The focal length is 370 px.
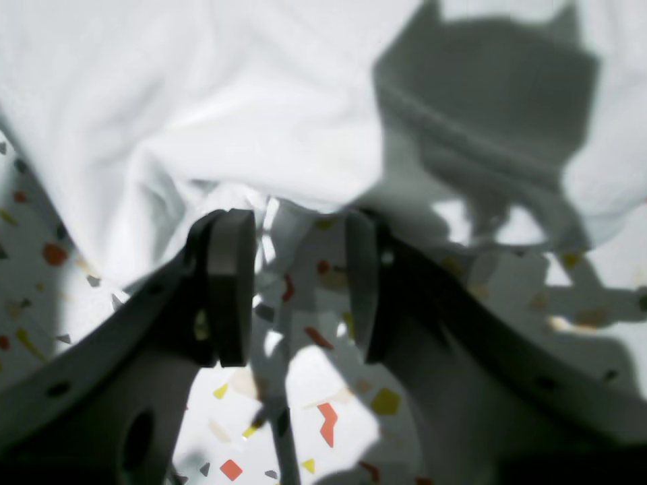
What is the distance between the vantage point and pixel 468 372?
64 mm

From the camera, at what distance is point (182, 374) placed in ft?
0.276

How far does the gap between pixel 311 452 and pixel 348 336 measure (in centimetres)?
6.2

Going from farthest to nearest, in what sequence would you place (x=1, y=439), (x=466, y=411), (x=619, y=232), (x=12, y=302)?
(x=12, y=302) → (x=619, y=232) → (x=466, y=411) → (x=1, y=439)

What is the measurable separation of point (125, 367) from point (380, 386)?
0.133 m

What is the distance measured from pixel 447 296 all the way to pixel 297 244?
9.3 centimetres

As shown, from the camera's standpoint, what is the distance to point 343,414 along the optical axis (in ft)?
0.568

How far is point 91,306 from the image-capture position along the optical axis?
193 millimetres

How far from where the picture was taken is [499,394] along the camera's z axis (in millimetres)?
57

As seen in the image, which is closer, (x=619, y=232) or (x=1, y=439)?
(x=1, y=439)

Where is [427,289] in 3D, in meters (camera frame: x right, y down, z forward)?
(0.022, 0.010, 0.080)

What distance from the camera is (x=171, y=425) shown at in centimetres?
8.0

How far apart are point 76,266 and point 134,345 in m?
0.164

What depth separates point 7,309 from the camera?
0.201 m

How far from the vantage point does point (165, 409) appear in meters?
0.076

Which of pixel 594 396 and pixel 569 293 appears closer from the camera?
pixel 594 396

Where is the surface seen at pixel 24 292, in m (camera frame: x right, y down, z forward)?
(-0.172, 0.028, 0.198)

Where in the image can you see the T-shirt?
(200, 100)
